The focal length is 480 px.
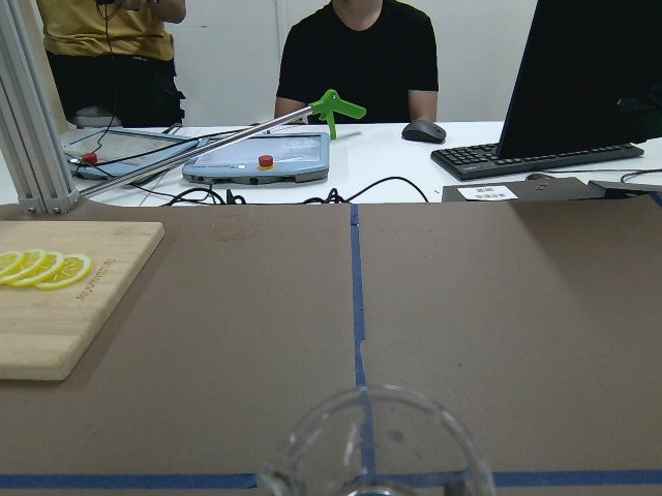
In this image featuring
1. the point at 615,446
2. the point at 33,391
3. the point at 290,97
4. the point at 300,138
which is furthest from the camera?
the point at 290,97

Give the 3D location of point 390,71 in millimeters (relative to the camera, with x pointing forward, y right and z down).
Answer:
(1399, 170, -512)

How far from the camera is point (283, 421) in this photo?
0.346 meters

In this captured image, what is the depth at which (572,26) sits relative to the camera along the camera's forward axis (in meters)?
0.589

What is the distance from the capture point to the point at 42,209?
0.615 m

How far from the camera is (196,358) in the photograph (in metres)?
0.402

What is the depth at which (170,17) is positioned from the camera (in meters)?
1.554

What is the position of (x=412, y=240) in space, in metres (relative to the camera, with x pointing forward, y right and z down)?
(0.563, 0.094, -0.007)

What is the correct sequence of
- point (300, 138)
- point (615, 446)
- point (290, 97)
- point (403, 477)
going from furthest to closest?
1. point (290, 97)
2. point (300, 138)
3. point (615, 446)
4. point (403, 477)

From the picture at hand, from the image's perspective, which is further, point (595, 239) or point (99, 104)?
point (99, 104)

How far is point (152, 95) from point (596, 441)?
141.9 centimetres

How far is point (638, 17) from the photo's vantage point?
0.614m

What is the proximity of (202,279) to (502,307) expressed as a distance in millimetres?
302

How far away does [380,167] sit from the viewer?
3.345 ft

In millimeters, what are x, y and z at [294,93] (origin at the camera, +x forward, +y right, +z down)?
(1473, -117, -472)

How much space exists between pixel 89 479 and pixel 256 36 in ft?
7.612

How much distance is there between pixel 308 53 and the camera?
1.421 metres

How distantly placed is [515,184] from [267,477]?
631 millimetres

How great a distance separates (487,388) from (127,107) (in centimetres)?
137.8

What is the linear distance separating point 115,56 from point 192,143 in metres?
0.690

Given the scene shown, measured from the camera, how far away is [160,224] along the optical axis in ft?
1.867

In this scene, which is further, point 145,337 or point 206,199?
point 206,199

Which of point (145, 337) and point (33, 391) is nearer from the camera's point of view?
point (33, 391)
